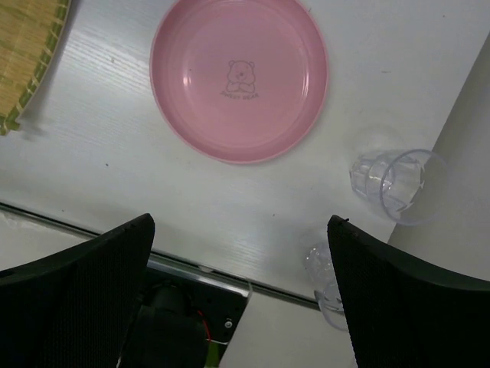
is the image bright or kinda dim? kinda dim
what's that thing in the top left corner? part of a yellowish woven item
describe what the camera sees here A top-down view of a pale work surface with a pink bear-print plate, two clear cups, part of a woven item at the edge, and dark gripper fingers at the bottom.
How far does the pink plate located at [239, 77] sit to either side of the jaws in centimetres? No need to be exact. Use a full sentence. The side-to-side move that centers the gripper on the pink plate located at [239, 77] is 1 cm to the left.
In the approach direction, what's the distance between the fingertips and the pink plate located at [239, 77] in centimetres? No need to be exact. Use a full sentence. Depth-wise, along the approach, the pink plate located at [239, 77] lies in front of the fingers by 24 cm.
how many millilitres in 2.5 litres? 2500 mL
